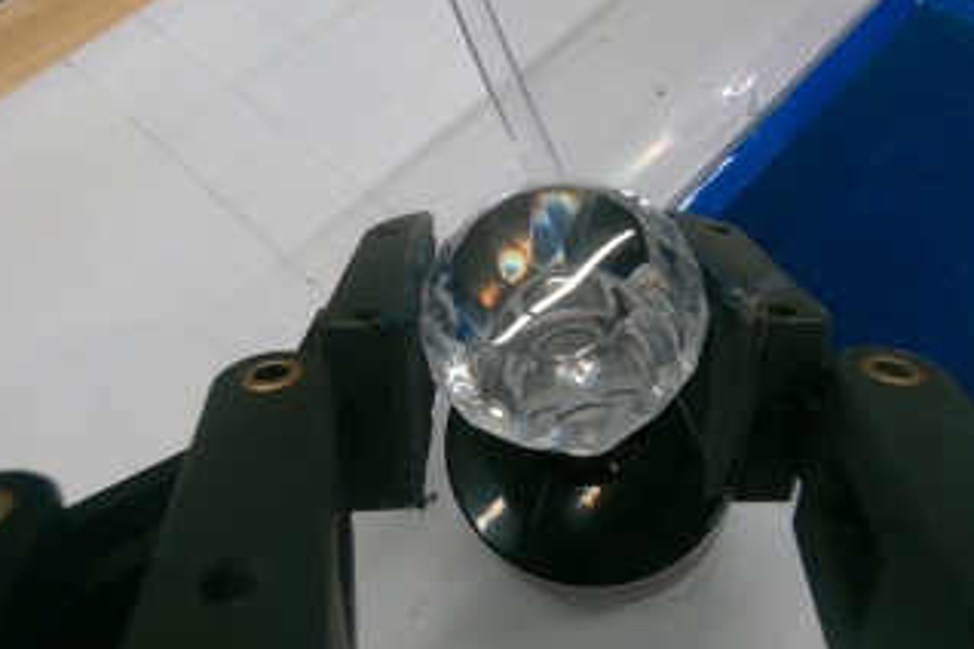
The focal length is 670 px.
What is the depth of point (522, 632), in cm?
13.2
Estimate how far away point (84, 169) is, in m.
0.213
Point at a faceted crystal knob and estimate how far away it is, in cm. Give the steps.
Position in the image: (565, 304)
Edges: (543, 449), (583, 189)
Size in the image = sqrt((583 - 543)^2 + (449 - 189)^2) = 263 px
Physical size ≈ 3.9 cm
Depth = focal length * physical size / size in the image = 670 * 3.9 / 263 = 9.9 cm
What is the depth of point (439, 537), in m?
0.143
